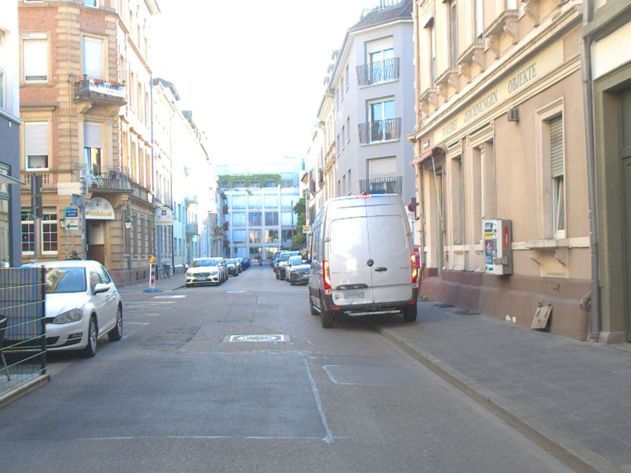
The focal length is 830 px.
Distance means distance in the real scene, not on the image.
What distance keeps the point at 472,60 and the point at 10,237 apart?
1322 centimetres

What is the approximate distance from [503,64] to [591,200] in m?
4.63

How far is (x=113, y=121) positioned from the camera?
39.9 meters

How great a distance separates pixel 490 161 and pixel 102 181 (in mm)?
25514

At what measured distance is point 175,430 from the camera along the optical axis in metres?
6.98

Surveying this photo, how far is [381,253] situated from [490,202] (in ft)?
10.1

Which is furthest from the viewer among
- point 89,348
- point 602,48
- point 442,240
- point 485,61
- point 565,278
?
point 442,240

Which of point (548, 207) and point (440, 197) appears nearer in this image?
point (548, 207)

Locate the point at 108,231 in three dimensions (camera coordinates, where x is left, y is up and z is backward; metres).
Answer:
(9.99, 0.21, -39.74)

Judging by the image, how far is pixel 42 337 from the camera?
10150mm

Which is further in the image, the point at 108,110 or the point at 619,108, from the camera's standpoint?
the point at 108,110

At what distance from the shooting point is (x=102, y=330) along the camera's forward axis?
1331 centimetres

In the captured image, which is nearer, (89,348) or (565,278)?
(89,348)

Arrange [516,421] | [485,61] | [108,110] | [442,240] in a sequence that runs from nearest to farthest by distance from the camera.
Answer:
[516,421]
[485,61]
[442,240]
[108,110]

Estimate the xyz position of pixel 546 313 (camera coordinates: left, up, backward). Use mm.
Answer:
(-3803, -1213, -13921)

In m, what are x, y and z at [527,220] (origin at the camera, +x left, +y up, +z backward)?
(-3.90, 0.28, -15.62)

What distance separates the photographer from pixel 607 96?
11851mm

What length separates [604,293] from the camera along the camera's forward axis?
1208 cm

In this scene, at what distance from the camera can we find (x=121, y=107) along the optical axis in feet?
129

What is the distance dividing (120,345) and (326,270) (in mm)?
4796

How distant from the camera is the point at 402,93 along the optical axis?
39.1 m

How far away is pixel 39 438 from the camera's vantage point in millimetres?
6842

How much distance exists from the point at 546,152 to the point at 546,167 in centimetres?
25
